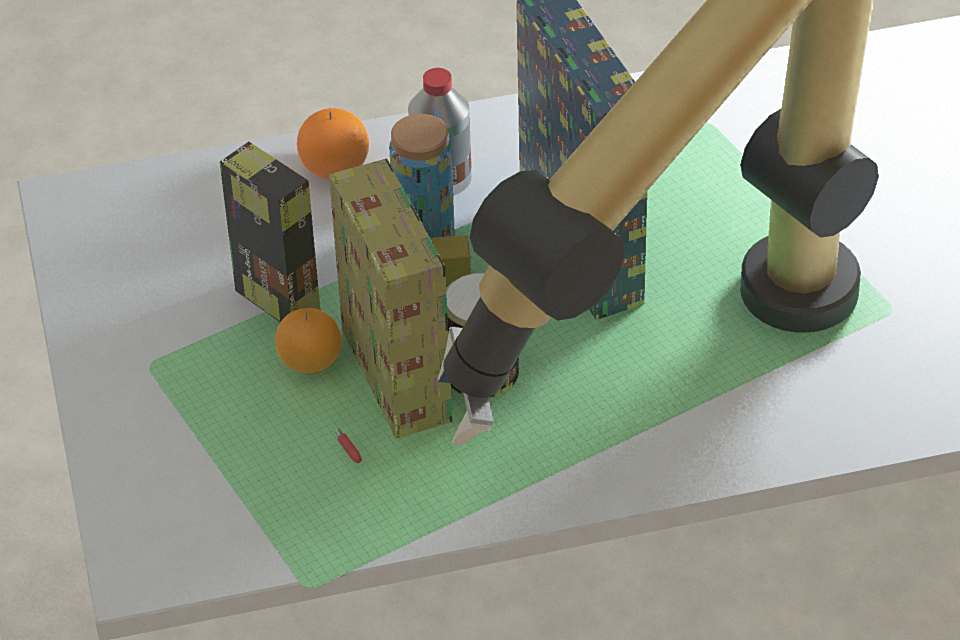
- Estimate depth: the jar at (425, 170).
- 2.85 m
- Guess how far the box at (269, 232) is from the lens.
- 2.79 m
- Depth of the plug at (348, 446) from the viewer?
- 2.75 m
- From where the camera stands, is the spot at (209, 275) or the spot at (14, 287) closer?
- The spot at (209, 275)
